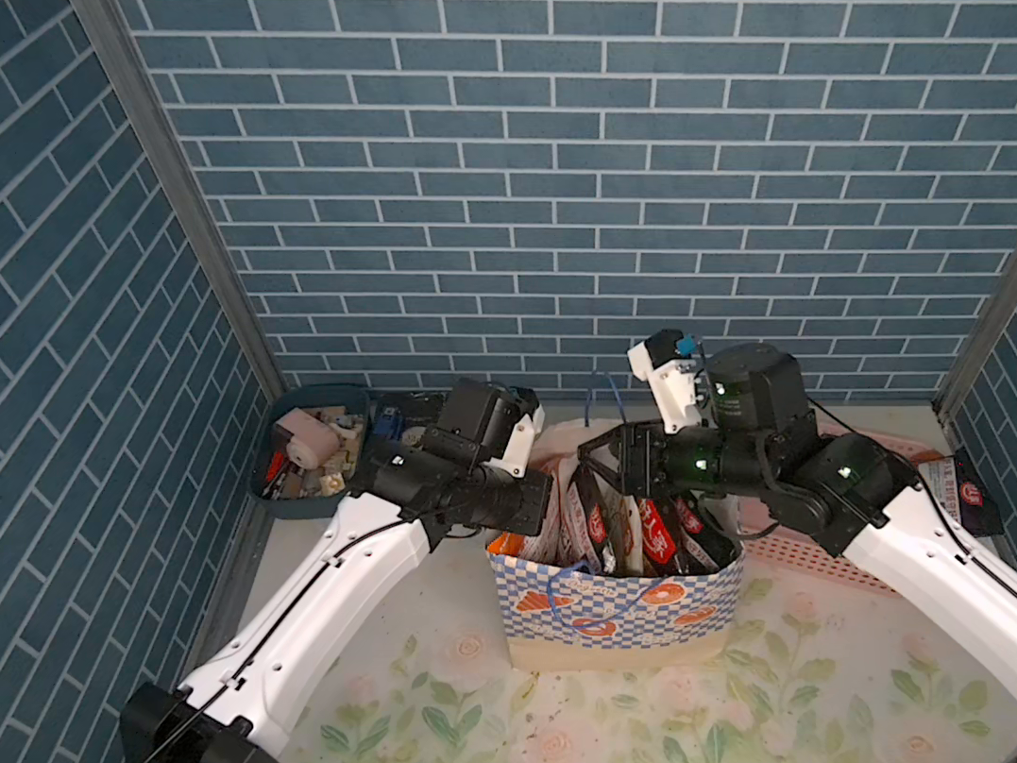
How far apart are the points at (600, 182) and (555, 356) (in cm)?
31.4
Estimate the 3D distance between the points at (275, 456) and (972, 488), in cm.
105.0
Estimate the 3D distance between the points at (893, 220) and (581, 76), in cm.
48.5
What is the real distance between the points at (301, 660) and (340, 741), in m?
0.49
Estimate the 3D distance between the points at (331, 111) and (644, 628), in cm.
75.1
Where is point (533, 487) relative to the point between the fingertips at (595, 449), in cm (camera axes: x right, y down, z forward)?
-6.2, 3.8, -0.3
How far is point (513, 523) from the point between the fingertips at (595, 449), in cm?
11.1
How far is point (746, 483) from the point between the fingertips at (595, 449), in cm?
18.1
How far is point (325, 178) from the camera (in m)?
0.96
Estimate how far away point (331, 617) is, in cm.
46.6
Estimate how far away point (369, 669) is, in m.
0.92
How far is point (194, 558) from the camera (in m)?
0.99
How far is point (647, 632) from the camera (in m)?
0.80
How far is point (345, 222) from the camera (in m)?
1.00
